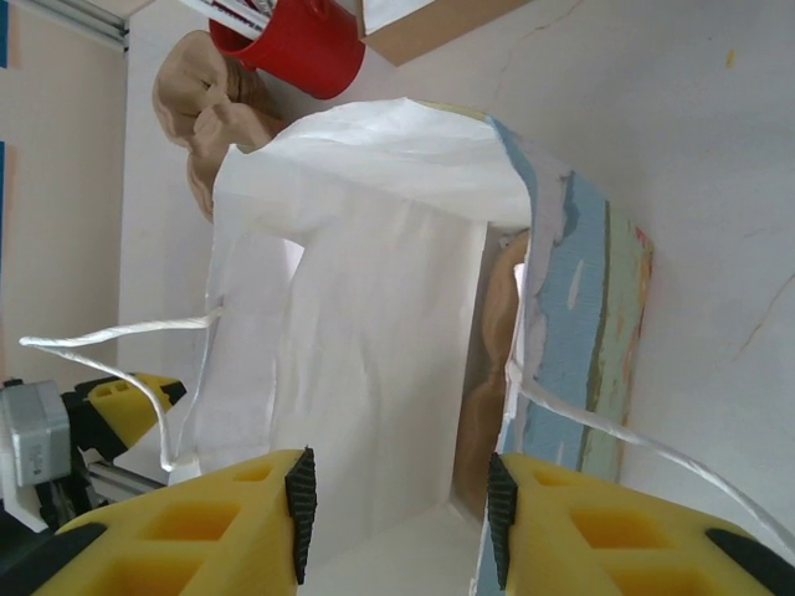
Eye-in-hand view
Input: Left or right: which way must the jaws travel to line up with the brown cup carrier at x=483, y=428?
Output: Right
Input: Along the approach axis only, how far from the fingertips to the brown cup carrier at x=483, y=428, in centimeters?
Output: 21.1cm
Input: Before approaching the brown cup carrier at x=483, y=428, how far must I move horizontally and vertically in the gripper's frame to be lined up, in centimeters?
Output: Right: 6.2cm / down: 17.6cm
